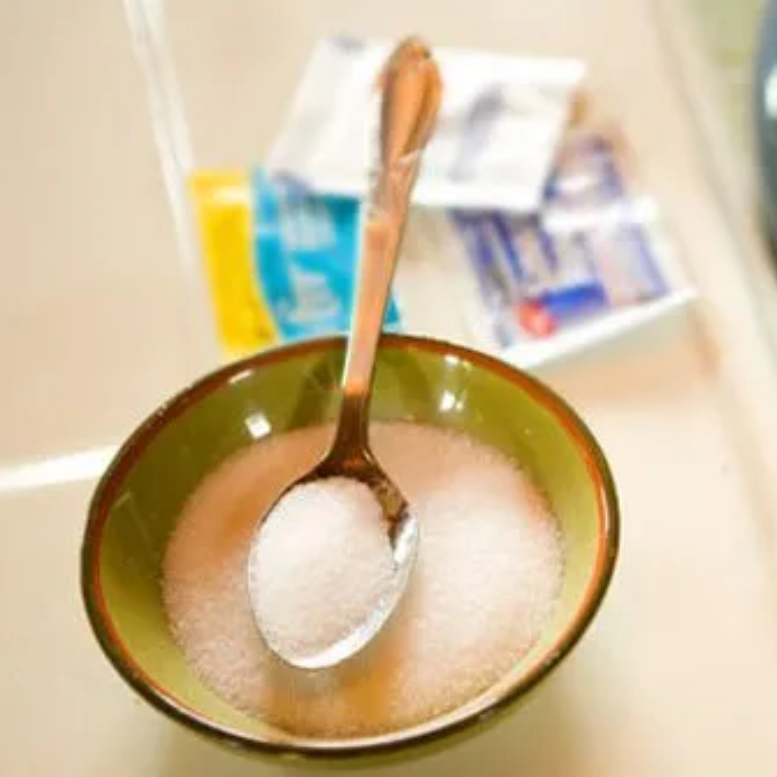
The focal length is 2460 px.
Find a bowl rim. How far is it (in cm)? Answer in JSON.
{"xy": [376, 741], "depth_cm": 45.0}
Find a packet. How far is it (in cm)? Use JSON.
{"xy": [462, 140], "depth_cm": 62.5}
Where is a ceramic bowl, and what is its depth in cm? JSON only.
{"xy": [314, 402], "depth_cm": 52.5}
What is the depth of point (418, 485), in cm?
51.6
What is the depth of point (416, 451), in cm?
52.2
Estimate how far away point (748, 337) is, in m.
0.58
